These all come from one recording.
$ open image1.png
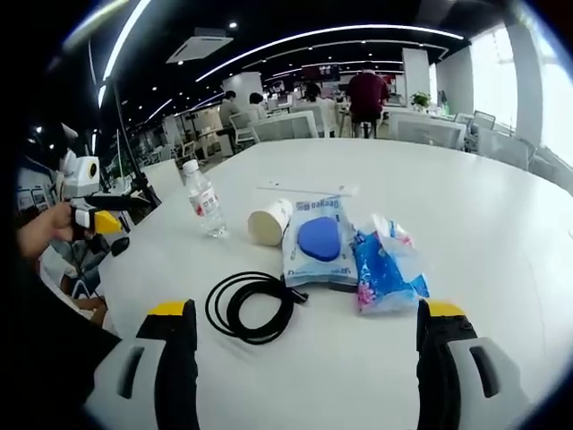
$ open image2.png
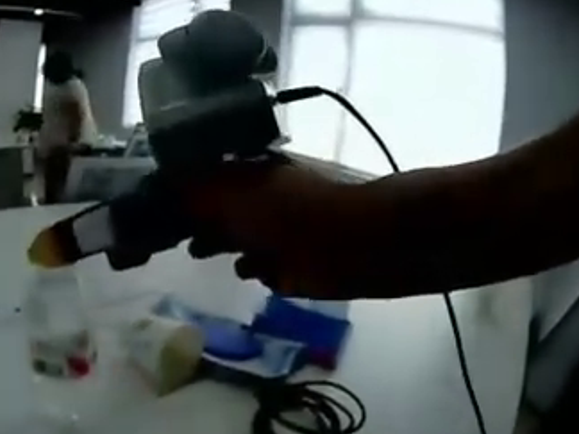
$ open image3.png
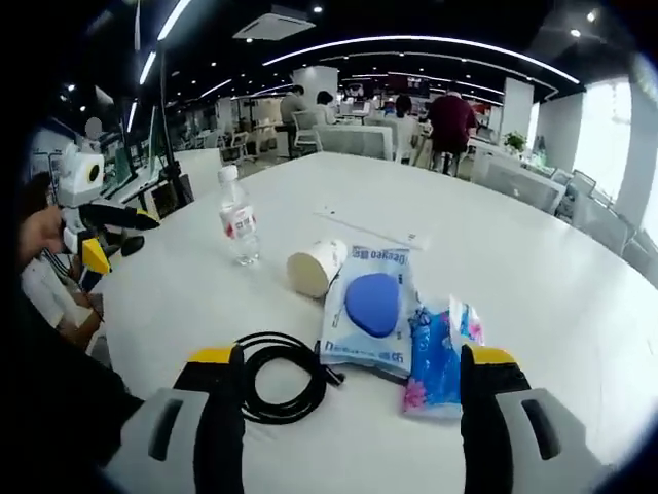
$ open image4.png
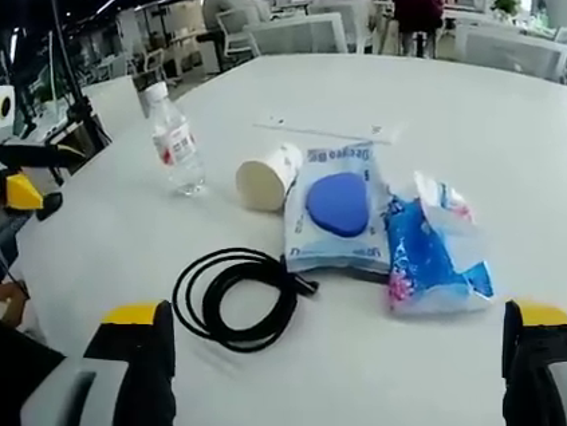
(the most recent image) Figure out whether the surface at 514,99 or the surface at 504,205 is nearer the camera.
The surface at 504,205
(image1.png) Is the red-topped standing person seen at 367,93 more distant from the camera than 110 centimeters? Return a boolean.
True
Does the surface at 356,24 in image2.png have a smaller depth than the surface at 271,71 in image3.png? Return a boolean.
True
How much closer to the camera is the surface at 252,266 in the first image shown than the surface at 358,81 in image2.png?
226.0 centimeters
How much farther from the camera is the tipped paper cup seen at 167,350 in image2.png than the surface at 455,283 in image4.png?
16.2 centimeters
